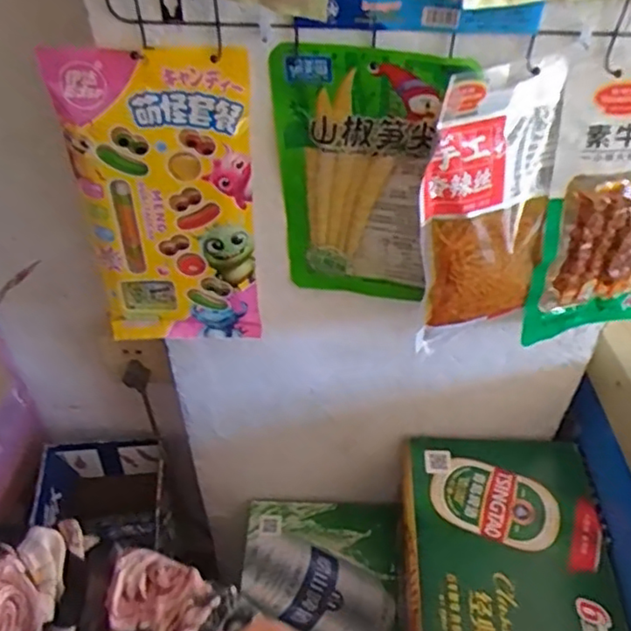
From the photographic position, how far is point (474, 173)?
1.562 ft

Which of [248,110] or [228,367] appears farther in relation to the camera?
[228,367]

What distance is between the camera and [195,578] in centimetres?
39.2

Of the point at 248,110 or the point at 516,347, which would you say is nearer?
the point at 248,110

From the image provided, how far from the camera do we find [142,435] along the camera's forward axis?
1.008 metres

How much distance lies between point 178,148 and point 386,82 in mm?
176

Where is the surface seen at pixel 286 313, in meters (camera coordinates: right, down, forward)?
(-0.031, -0.002, 0.666)

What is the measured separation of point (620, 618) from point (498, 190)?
18.45 inches

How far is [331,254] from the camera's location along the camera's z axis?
60.1 cm

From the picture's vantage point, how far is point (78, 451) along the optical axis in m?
1.009

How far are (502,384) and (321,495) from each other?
1.153ft

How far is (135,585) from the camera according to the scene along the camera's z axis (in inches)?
15.02

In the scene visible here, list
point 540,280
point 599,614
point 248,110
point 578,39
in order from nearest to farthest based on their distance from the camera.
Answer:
point 578,39
point 248,110
point 540,280
point 599,614

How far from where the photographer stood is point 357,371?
740mm

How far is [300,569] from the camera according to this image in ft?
2.845

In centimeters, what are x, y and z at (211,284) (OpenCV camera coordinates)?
(-10.2, -3.0, 61.3)

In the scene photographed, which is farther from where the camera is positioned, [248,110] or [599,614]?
[599,614]

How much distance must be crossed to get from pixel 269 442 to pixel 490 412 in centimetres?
30.2

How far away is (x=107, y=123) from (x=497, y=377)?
492 millimetres

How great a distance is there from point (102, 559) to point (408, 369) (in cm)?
42.9

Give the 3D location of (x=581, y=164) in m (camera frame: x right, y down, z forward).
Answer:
(0.209, -0.118, 0.492)

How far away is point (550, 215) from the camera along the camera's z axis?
524 millimetres

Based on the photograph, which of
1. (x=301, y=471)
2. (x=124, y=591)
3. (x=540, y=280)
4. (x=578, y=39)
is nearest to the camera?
(x=124, y=591)
